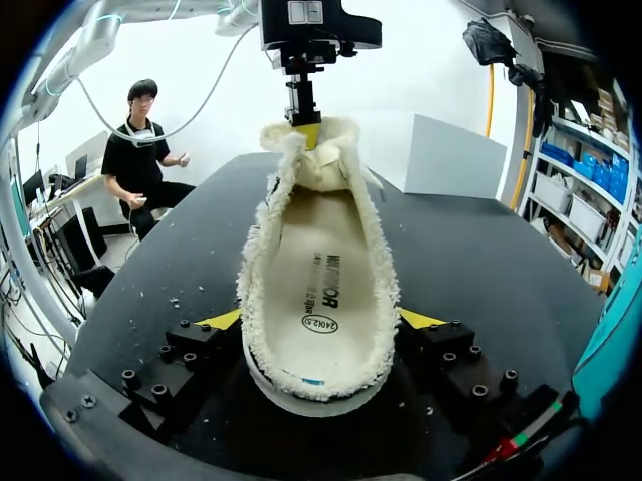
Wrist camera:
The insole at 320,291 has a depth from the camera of 10.3 cm.
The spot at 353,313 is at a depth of 9.4 cm.
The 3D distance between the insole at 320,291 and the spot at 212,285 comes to 9.5 cm.
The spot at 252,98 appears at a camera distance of 108.6 cm.
